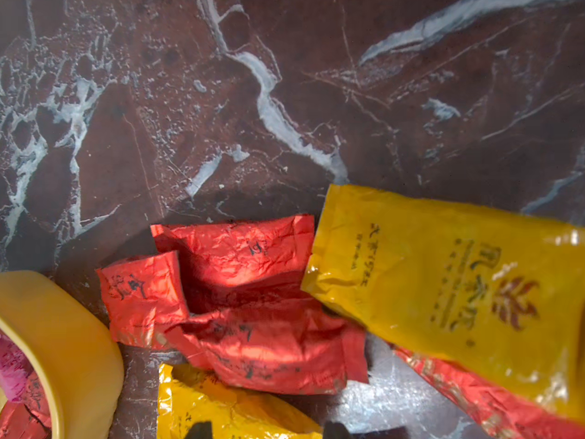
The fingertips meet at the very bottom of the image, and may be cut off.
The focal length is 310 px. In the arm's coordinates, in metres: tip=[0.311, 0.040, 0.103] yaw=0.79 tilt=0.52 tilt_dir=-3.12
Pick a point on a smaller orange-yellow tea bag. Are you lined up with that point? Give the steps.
Smaller orange-yellow tea bag: at (500, 292)
Where the gripper would land: (312, 362)
Offset right in the picture ≈ 0.065 m
Offset up in the picture ≈ 0.041 m
Picture right, in the arm's axes = (cos(yaw), sin(yaw)) = (cos(0.79), sin(0.79)) = (0.704, 0.710)
Picture up, in the arm's axes = (-sin(yaw), cos(yaw)) = (-0.710, 0.704)
Move = offset right × picture right + offset up × picture up = 0.065 × (0.704, 0.710) + 0.041 × (-0.710, 0.704) = (0.017, 0.075) m
New position = tip + move = (0.311, 0.040) + (0.017, 0.075) = (0.328, 0.115) m
Length of the move = √(0.017² + 0.075²) = 0.077 m
Lined up (within 0.02 m)? 0.077 ≥ 0.02, so no
